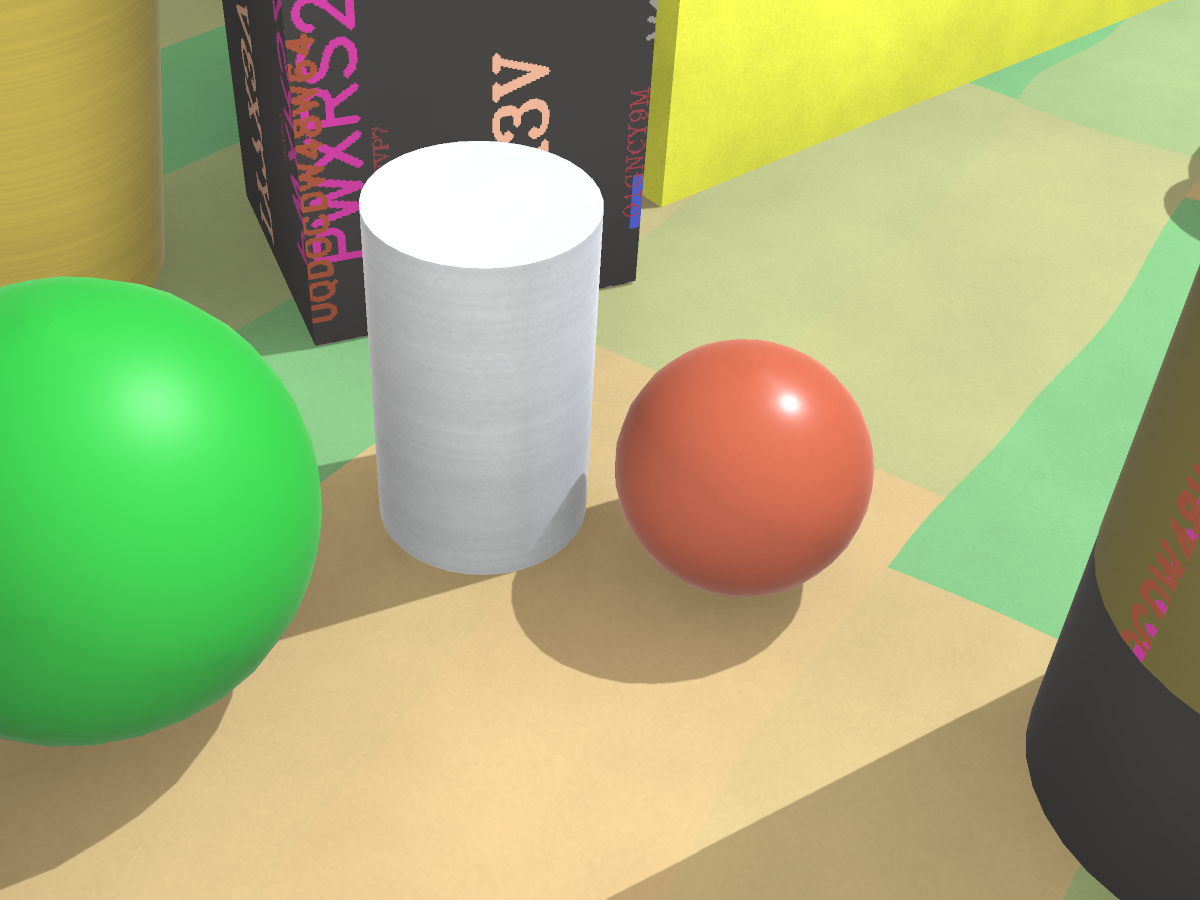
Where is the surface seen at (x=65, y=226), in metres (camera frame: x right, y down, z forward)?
(-0.102, -0.043, 0.277)

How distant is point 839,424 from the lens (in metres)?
0.225

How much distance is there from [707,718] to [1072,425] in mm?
109

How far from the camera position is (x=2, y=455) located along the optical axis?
0.176 m

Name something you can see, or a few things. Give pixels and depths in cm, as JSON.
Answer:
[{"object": "cylinder", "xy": [481, 350], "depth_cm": 21.7}]

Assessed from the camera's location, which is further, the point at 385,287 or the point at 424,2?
the point at 424,2

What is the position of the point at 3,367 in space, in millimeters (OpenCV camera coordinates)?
(-74, -10, 180)

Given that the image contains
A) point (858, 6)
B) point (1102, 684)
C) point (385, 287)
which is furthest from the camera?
point (858, 6)

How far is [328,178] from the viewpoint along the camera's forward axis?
27.2 centimetres

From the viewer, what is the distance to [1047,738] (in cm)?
21.5

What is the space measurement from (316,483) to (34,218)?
103mm

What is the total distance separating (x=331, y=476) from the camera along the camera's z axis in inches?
10.46

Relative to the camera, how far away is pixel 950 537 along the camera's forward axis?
0.858ft

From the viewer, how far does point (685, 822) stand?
8.36 inches

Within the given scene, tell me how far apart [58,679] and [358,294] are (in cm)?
12.6

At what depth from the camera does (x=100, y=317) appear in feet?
0.620

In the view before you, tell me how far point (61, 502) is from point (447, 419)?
0.067 meters

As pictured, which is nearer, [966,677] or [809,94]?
[966,677]
